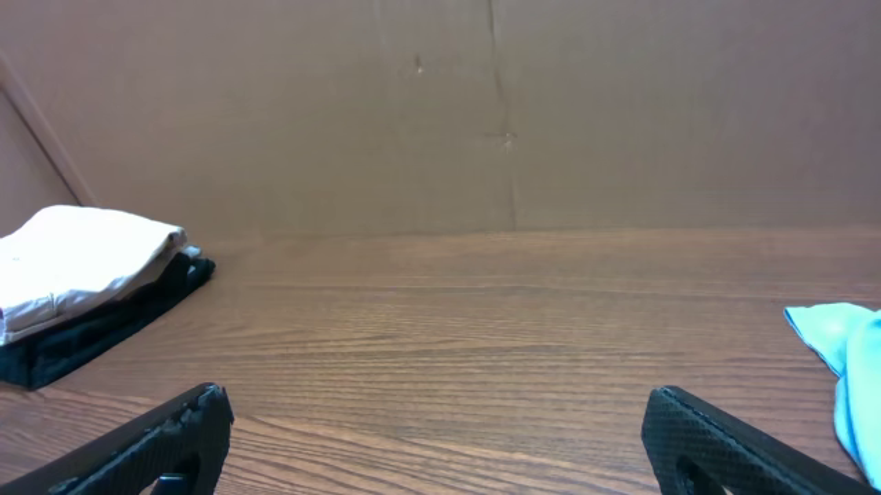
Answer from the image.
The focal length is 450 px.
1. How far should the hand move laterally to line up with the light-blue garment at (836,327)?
Right 0.317 metres.
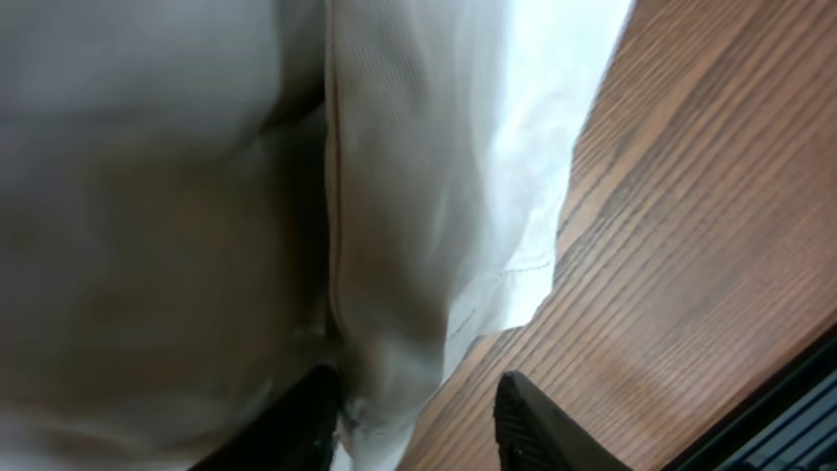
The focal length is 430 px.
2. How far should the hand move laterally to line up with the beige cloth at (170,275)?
Left 0.102 metres.
